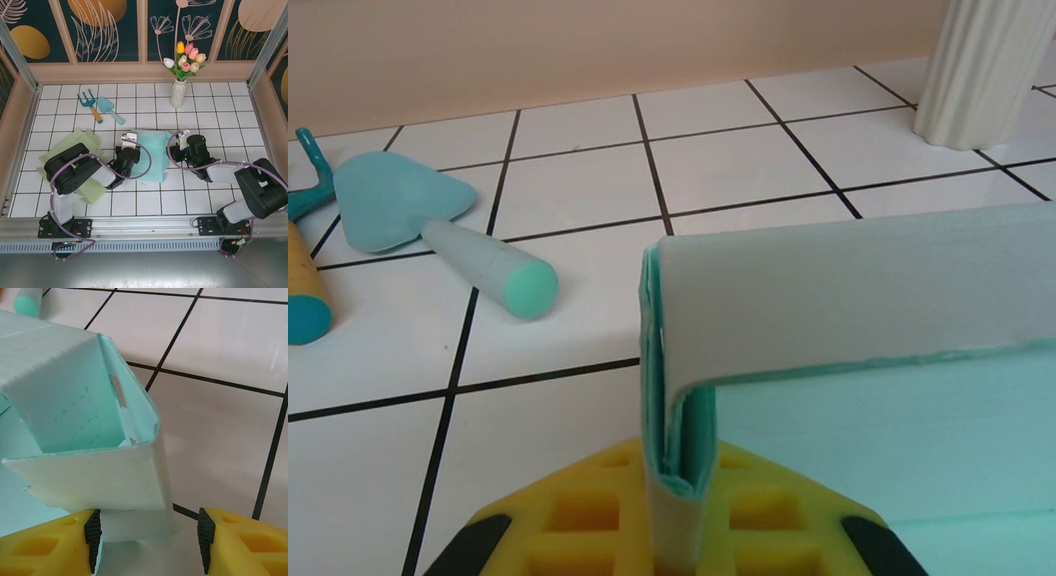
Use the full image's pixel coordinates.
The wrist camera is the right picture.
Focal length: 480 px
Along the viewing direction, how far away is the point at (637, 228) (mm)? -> 258 mm
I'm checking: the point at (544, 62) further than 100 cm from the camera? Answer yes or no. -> no
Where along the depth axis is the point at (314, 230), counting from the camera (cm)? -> 28.4 cm
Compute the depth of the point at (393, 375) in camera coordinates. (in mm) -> 193 mm
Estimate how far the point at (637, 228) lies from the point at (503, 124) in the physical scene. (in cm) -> 20.2 cm
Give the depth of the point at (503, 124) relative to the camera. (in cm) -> 38.6 cm
